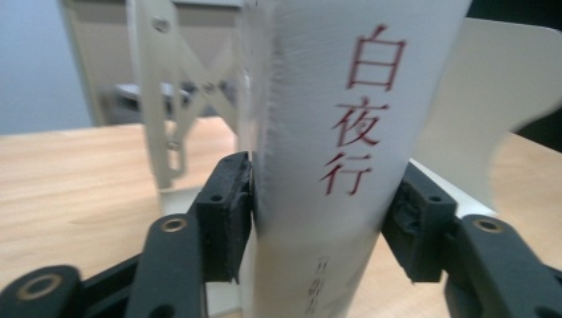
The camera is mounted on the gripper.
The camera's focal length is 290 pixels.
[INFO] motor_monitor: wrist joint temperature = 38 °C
Input: How far away does the surface at <279, 284> sit from the point where this was shot?
Output: 3.6 inches
Input: Which is nearest the camera out of the curved white end plate at <489, 113> and the surface at <100, 131>?
Output: the curved white end plate at <489, 113>
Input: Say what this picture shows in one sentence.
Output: The picture shows a black gripper at a white book with red Chinese characters on its spine, in front of a white stand on a light tabletop.
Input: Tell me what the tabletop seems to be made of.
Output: Light wood or wood-look laminate.
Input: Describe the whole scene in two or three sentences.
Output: A black two-sided gripper is around a white book whose spine carries red Chinese characters. Behind it, a white stand with a criss-cross lattice and a curved white panel rests on a light wood-look tabletop. The background is blurry, with a pale blue-grey surface at the left.
Input: Length of the straight line joining the surface at <279, 284> and the curved white end plate at <489, 113>?
Output: 11.5 inches
Input: Has the surface at <203, 151> got more than 10 inches of space between it and the camera? Yes or no?
Output: yes
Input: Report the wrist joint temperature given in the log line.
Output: The wrist joint temperature is 38 °C.
